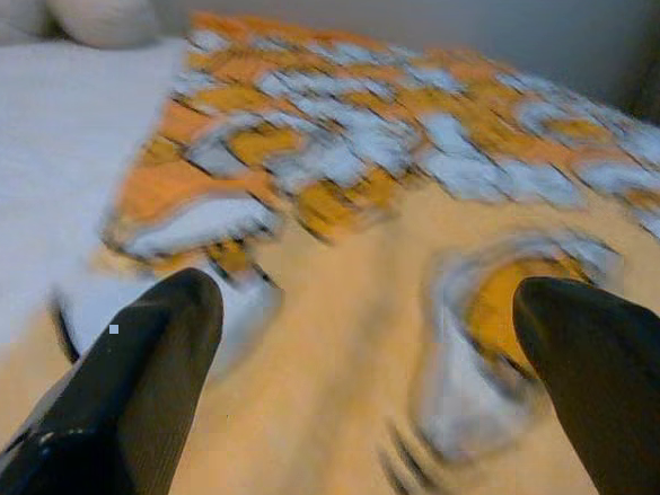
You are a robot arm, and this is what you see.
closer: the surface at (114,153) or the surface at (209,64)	the surface at (114,153)
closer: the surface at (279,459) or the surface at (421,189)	the surface at (279,459)
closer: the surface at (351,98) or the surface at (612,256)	the surface at (612,256)
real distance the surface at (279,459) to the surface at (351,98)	65.2 cm
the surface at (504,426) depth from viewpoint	25.0 cm
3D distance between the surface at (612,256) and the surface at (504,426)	22.9 cm
